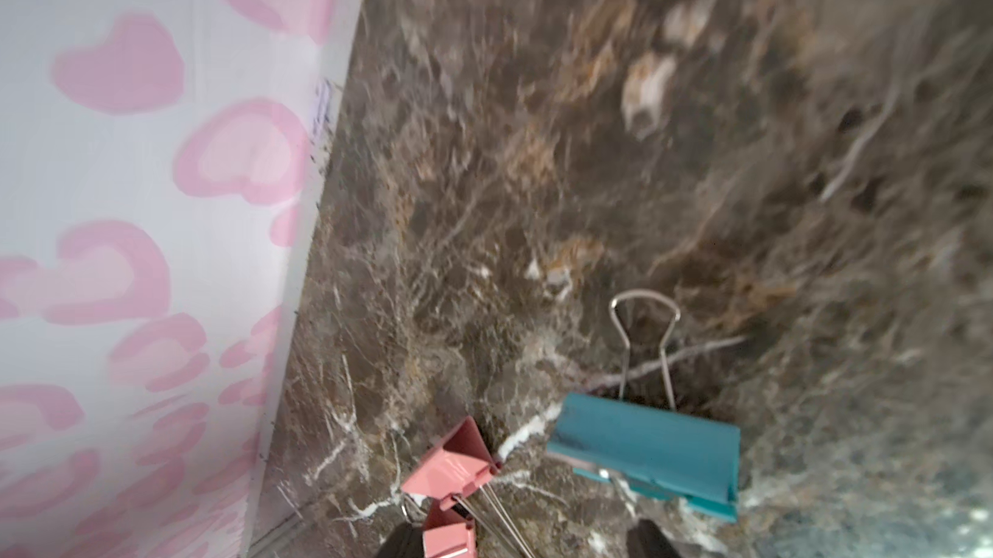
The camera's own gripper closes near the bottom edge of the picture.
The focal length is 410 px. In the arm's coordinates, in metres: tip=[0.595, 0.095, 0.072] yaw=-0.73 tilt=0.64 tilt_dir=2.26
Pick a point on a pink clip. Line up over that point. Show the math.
Pink clip: at (456, 468)
Going straight down, the gripper lands at: (586, 466)
Offset right in the picture ≈ -0.063 m
Offset up in the picture ≈ -0.039 m
Picture right, in the arm's axes = (cos(yaw), sin(yaw)) = (cos(-0.73), sin(-0.73)) = (0.745, -0.667)
Picture up, in the arm's axes = (-sin(yaw), cos(yaw)) = (0.667, 0.745)
Move = offset right · picture right + offset up · picture up = -0.063 · (0.745, -0.667) + (-0.039) · (0.667, 0.745) = (-0.073, 0.013) m
Goal = tip + move = (0.595, 0.095) + (-0.073, 0.013) = (0.522, 0.108) m
Length of the move = √((-0.073)² + 0.013²) = 0.074 m
Already lined up (within 0.02 m)? 0.074 ≥ 0.02, so no
